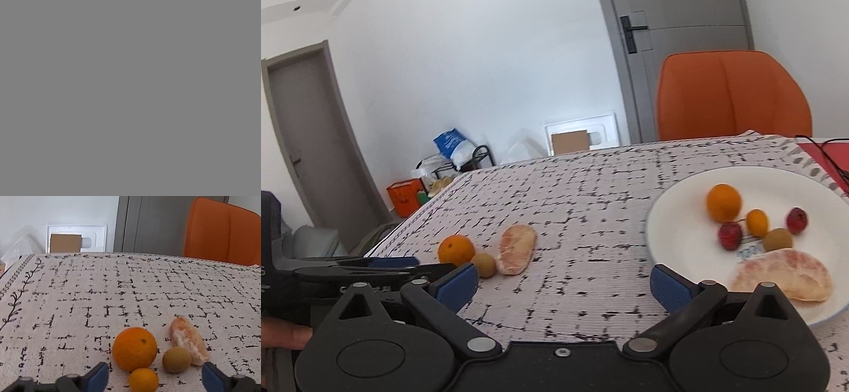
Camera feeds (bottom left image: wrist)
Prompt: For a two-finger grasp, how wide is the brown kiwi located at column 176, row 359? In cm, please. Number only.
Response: 2.8

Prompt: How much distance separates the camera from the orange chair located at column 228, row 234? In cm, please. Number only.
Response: 78.3

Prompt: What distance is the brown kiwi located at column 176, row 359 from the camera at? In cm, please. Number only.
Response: 19.8

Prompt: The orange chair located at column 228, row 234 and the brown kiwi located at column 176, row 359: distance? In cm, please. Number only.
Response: 74.0

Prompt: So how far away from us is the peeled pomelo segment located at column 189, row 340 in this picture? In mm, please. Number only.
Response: 220

